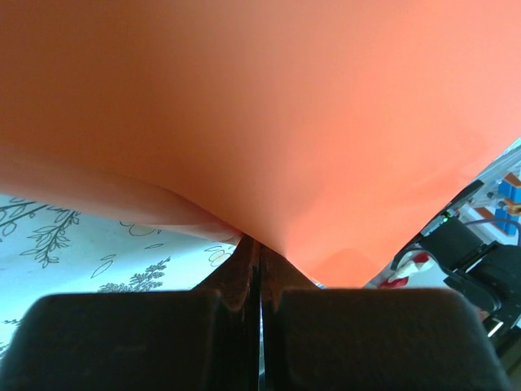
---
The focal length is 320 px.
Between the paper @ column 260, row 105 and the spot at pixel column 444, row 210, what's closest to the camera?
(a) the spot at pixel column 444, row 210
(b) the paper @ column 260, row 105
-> (b) the paper @ column 260, row 105
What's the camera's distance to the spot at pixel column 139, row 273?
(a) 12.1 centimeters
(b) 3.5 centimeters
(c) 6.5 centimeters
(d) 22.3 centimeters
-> (a) 12.1 centimeters
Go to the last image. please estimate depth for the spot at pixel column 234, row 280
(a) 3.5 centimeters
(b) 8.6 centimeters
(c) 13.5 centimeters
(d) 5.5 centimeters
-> (b) 8.6 centimeters
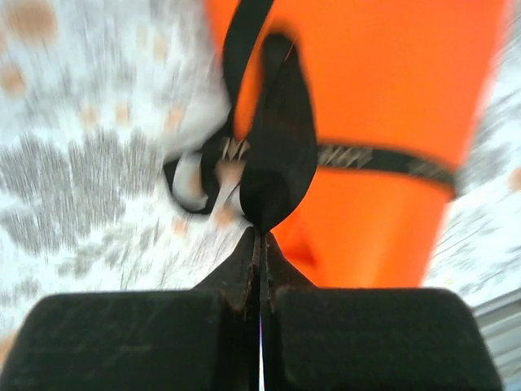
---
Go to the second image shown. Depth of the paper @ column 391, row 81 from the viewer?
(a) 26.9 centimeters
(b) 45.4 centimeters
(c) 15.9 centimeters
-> (a) 26.9 centimeters
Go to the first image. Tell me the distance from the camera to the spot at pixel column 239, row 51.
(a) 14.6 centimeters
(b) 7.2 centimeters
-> (b) 7.2 centimeters
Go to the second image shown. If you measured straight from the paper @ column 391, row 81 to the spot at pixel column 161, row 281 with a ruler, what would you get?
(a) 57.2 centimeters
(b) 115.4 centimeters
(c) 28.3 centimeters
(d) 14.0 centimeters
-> (c) 28.3 centimeters
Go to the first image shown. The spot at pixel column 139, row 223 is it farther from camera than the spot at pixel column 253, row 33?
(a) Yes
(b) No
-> (a) Yes
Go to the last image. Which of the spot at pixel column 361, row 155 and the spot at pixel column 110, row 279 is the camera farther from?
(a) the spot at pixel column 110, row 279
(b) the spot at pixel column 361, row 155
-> (a) the spot at pixel column 110, row 279
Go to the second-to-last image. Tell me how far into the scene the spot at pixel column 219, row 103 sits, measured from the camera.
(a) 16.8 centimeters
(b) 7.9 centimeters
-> (b) 7.9 centimeters
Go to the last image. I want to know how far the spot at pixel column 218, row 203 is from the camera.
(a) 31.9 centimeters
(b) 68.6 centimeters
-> (a) 31.9 centimeters
